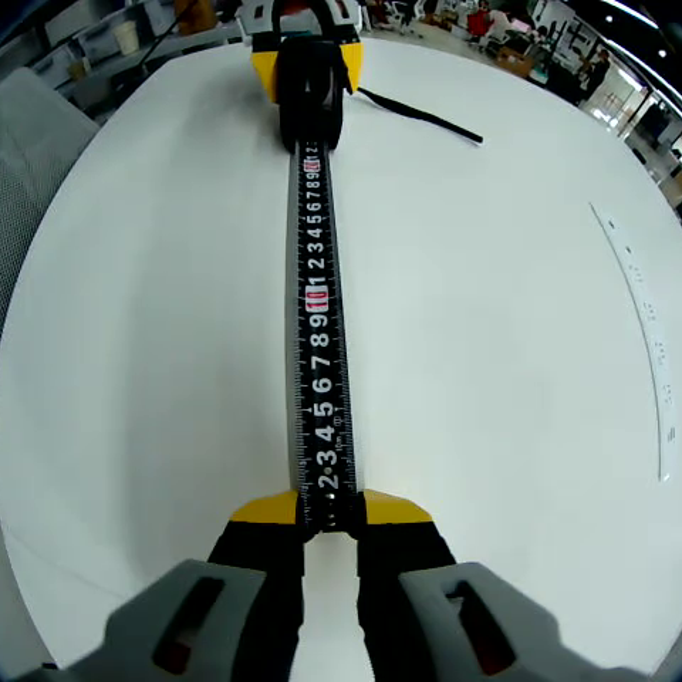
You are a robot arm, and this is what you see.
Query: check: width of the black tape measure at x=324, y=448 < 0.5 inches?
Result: Nope.
